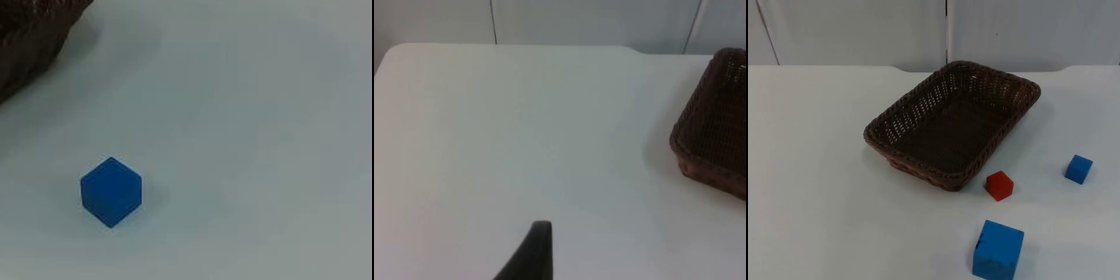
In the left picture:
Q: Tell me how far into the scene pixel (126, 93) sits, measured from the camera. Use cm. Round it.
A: 60 cm
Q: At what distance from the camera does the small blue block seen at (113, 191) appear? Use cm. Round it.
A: 49 cm
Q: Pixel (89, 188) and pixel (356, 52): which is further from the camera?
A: pixel (356, 52)
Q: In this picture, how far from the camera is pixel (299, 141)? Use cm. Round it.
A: 56 cm
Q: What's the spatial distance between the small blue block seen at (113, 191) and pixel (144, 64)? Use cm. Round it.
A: 17 cm
